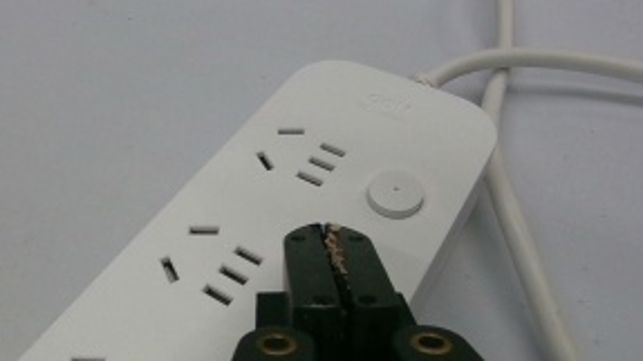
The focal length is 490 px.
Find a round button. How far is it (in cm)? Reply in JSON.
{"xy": [395, 193], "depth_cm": 12.6}
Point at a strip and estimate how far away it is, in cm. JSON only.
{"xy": [175, 299], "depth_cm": 11.3}
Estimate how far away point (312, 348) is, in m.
0.072
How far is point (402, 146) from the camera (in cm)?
13.7
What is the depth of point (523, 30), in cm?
22.1
